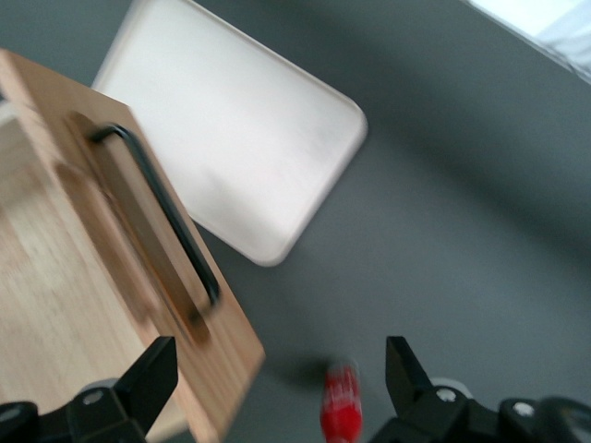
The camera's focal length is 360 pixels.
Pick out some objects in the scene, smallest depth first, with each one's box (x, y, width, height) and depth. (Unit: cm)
wooden drawer box: [0, 51, 263, 391]; 31.0 cm
red marker: [320, 363, 42, 80]; 42.5 cm
white rectangular tray: [93, 0, 274, 266]; 52.7 cm

